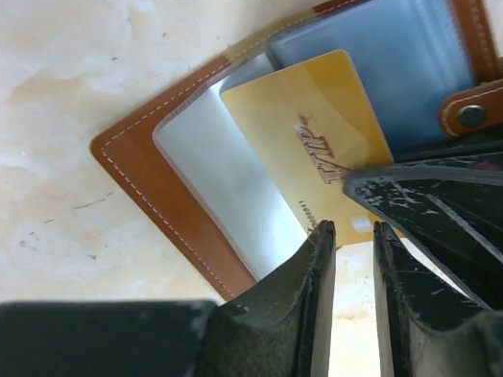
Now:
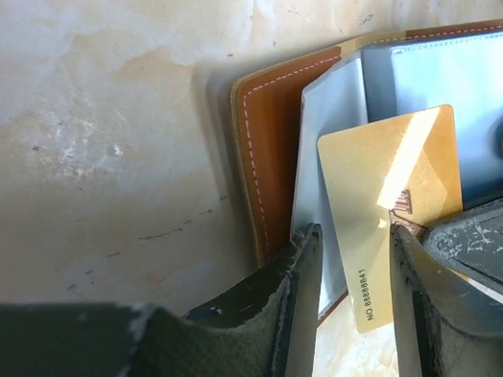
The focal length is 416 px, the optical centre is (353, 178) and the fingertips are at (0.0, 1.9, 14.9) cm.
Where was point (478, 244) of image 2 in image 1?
[401, 201]
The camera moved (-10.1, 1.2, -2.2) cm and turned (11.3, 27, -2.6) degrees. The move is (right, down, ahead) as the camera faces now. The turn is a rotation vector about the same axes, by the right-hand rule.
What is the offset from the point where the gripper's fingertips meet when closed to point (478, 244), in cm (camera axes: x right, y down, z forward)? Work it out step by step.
In image 1: (401, 201)
Lens distortion: small
With the camera's turn undone = (401, 201) rotated by (-11.3, -27, 2.6) degrees = (192, 289)
Disparity in x = 192 - 478 = -286 px
Pixels from centre = 192 - 353 = -161 px
Depth = (focal length * move right - pixels from centre * move ahead) / disparity = (416 * (-10.1) - (-161) * (-2.2)) / (-286) = (-4201.6 - 354.2) / (-286) = -4555.8 / (-286) = 15.9 cm
Right of the camera = (x - centre x) * depth / focal length = (478 - 353) * 15.9 / 416 = 4.8 cm
Down from the camera = (y - centre y) * depth / focal length = (244 - 178) * 15.9 / 416 = 2.5 cm
From the fingertips = (right, down, depth) - fingertips = (4.8, 2.5, 15.9) - (0.0, 1.9, 14.9) = (4.8, 0.6, 1.0) cm
Would the fingertips close on that exact spot? maybe
